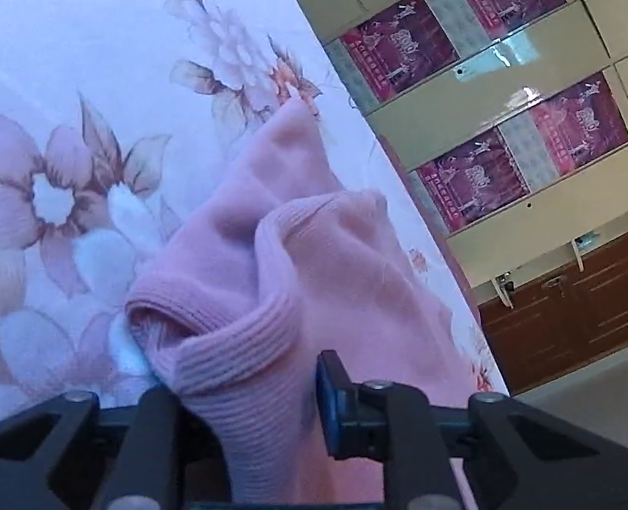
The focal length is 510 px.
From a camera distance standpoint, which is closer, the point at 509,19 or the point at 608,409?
the point at 509,19

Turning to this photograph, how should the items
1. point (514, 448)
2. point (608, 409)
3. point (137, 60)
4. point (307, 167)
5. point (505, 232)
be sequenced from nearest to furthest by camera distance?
point (514, 448) < point (137, 60) < point (307, 167) < point (505, 232) < point (608, 409)

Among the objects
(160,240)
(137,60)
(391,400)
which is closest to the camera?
(391,400)

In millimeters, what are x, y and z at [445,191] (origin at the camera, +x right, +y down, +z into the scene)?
(661, -313, 2479)

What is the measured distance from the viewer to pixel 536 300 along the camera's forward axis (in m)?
3.08

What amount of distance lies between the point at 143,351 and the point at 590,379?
12.332 feet

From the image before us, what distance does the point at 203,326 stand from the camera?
0.387 ft

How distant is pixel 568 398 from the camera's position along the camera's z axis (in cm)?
316.3

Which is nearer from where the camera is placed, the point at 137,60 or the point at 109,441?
the point at 109,441

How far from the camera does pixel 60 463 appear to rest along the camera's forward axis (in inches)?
2.69

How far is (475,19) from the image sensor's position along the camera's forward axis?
2.12 meters

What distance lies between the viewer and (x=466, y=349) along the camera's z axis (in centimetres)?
42.4

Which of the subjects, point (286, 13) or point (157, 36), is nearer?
point (157, 36)

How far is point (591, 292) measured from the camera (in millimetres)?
2988

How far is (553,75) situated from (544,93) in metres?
0.10

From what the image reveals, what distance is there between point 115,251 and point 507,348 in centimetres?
348.5

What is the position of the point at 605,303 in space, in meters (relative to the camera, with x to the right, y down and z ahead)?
(1.951, 0.327, 2.994)

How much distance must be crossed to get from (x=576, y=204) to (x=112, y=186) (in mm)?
2646

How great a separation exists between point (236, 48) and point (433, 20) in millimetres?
2215

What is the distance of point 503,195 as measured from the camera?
2.43m

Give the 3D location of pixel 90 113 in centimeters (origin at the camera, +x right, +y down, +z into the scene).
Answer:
(-6.8, -4.3, 14.1)

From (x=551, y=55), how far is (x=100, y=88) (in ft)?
8.05

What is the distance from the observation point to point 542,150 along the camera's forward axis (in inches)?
90.41
